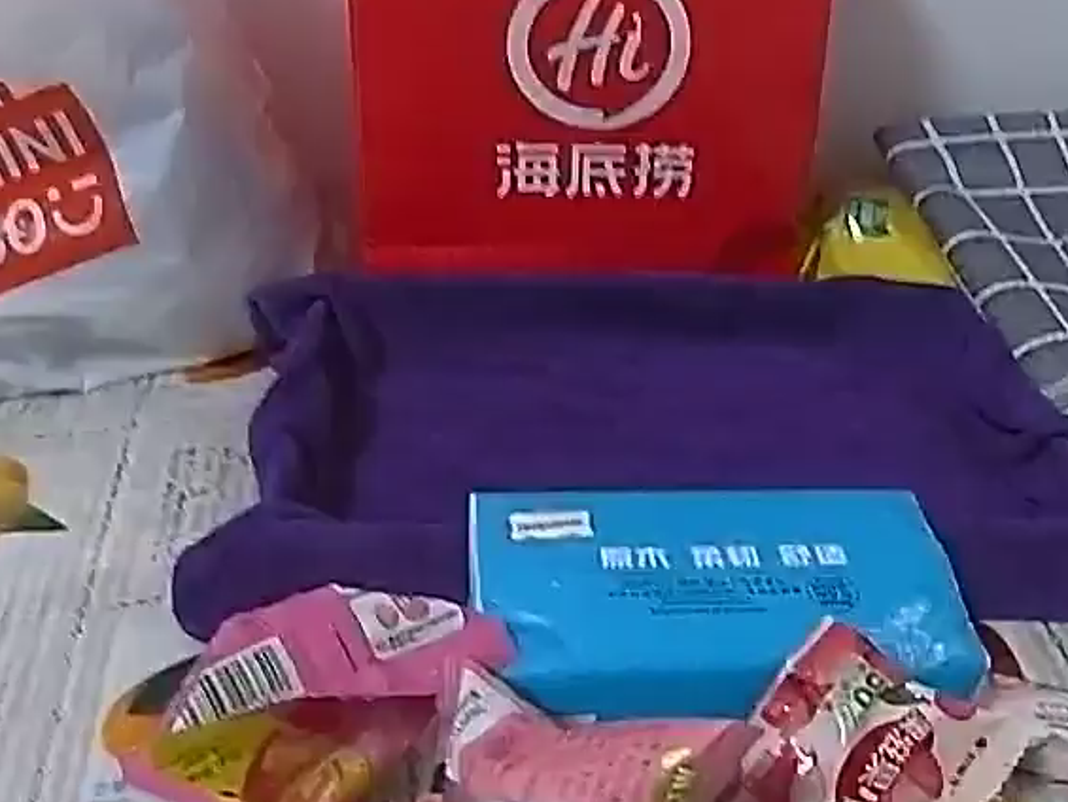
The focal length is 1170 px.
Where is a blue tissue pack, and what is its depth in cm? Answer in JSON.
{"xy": [630, 600], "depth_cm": 34.1}
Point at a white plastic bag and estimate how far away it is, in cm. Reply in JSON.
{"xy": [0, 89], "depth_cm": 42.6}
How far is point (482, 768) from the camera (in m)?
0.277
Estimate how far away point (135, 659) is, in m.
0.392
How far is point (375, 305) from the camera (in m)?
0.553
